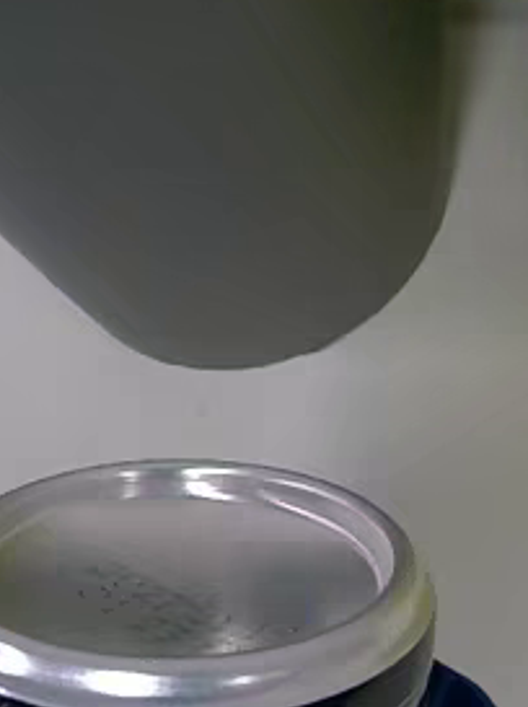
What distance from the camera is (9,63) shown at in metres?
0.202

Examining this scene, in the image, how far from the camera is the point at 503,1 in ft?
1.332

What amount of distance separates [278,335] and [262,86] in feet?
0.411

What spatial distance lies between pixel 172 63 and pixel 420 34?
0.281 feet

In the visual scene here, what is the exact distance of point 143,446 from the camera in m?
0.362

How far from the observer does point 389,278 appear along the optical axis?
13.78 inches

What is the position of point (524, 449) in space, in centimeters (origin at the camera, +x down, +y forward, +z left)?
(3.0, 32.9, -8.1)

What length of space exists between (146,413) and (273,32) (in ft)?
0.601

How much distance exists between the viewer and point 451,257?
36.8 centimetres

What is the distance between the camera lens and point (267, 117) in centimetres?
24.0

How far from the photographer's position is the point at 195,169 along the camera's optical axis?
247 millimetres

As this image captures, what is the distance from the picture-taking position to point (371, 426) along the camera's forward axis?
0.345 m

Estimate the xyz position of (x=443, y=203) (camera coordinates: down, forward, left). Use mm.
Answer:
(-54, 372, -64)

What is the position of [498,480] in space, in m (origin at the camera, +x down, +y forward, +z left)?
(0.040, 0.327, -0.072)

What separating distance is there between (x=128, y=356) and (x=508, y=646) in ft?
0.550

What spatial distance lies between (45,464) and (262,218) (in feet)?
0.473

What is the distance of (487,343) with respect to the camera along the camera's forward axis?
0.349 m
